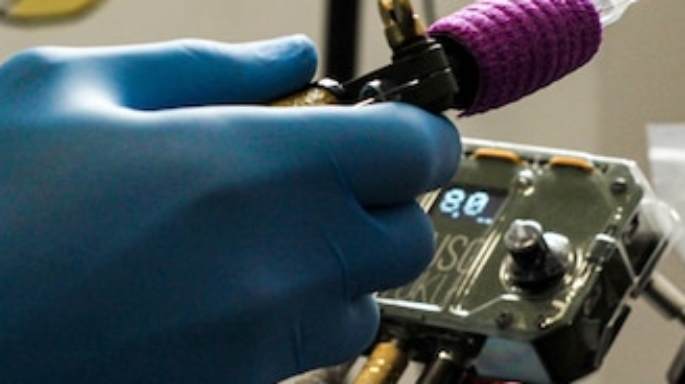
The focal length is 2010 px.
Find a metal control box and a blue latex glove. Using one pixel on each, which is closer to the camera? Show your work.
Metal control box: at (533, 259), depth ≈ 53.8 cm
Blue latex glove: at (95, 270), depth ≈ 47.5 cm
Comparison: 47.5 < 53.8
Closer: blue latex glove
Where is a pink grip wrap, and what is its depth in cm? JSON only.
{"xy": [523, 40], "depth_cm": 49.0}
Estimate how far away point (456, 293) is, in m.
0.55
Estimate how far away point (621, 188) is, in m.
0.56
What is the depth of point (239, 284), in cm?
48.0
